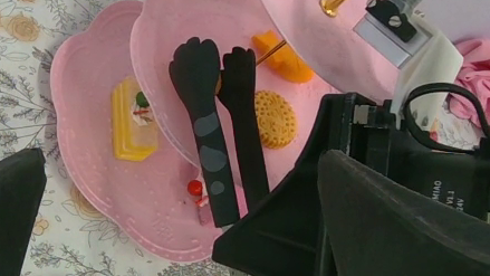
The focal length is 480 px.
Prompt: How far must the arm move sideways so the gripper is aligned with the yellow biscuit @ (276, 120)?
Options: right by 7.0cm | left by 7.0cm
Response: right by 7.0cm

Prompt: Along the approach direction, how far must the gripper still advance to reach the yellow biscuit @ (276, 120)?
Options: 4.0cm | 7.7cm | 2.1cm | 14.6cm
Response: 14.6cm

